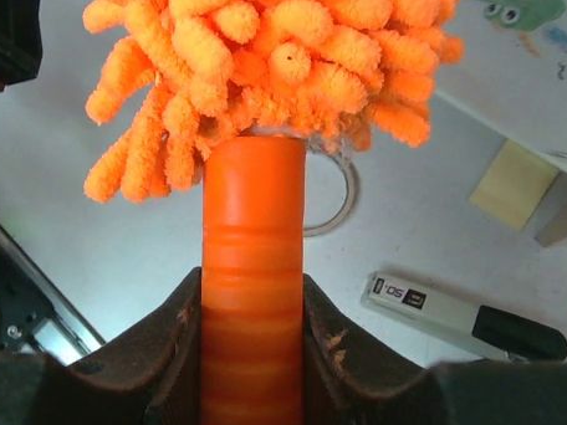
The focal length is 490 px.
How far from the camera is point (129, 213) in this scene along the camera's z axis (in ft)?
1.524

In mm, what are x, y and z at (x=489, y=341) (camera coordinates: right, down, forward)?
(152, 95, 368)

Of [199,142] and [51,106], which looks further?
[51,106]

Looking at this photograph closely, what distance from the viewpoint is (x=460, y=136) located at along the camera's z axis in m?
0.465

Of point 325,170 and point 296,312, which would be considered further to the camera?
point 325,170

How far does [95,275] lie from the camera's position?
45.0 cm

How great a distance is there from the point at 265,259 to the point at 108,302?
1.242 feet

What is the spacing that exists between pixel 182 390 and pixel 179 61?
0.211ft

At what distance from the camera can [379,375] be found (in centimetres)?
7.3

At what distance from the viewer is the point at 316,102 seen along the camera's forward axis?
104 mm

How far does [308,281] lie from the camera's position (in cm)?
13.4

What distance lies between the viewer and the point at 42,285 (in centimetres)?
45.1

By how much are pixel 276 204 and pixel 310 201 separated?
1.146 feet

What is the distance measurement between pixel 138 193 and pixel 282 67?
4.1 cm

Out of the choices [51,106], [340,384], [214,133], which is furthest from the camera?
[51,106]

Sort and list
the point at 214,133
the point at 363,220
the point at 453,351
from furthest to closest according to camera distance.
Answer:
the point at 363,220
the point at 453,351
the point at 214,133

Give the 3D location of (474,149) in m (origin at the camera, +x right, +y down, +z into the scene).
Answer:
(0.175, -0.057, 0.460)

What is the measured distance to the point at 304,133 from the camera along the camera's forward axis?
10.8 cm

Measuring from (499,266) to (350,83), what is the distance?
38.1 centimetres

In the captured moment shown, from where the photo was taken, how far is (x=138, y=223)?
1.513 ft

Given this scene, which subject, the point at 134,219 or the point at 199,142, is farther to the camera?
the point at 134,219

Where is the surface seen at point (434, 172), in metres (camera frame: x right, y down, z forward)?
(0.138, -0.037, 0.457)

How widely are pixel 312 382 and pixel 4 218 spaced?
475 mm
